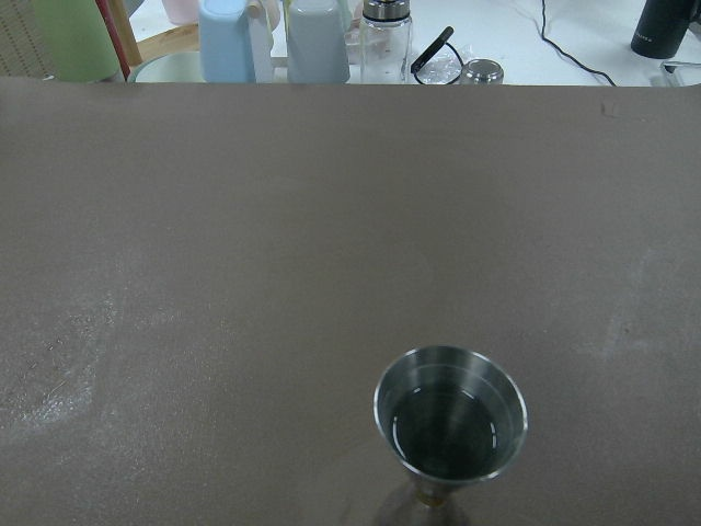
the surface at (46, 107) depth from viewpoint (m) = 0.521
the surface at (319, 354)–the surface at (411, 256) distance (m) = 0.103
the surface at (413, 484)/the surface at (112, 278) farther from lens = surface at (112, 278)
